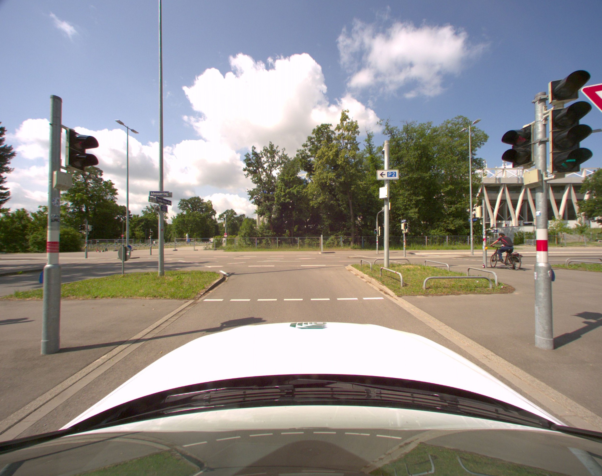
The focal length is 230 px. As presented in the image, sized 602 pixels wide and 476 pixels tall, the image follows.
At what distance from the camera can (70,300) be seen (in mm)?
5764

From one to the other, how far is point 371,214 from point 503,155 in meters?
36.8

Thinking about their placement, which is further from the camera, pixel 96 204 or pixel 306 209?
pixel 96 204

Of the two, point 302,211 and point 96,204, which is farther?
point 96,204

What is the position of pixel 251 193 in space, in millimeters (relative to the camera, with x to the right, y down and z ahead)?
(-9212, -7342, 38456)

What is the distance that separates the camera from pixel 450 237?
3849 cm

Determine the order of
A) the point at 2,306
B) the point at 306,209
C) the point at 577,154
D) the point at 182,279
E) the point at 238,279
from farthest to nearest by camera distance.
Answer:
the point at 306,209, the point at 238,279, the point at 182,279, the point at 2,306, the point at 577,154

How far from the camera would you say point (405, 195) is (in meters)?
37.8

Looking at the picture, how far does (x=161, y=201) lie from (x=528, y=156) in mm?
10500

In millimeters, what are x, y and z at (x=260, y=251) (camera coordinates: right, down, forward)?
(-6647, 2181, 33694)

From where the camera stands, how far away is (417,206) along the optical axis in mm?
40026

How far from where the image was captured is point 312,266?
12.4m

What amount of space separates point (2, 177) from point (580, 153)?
67.2 meters

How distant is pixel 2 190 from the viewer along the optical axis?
41034 millimetres

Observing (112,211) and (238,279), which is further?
(112,211)

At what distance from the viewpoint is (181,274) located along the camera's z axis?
8.83 meters

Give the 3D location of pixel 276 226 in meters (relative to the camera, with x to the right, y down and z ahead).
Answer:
(-5.18, -1.79, 41.17)

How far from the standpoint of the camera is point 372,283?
24.5ft

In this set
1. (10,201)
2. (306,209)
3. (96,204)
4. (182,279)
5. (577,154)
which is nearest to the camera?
(577,154)

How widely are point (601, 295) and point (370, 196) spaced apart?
3492 cm

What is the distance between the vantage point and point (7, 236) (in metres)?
35.3

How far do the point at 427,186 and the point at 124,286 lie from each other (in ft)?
148

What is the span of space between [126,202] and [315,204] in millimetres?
25658
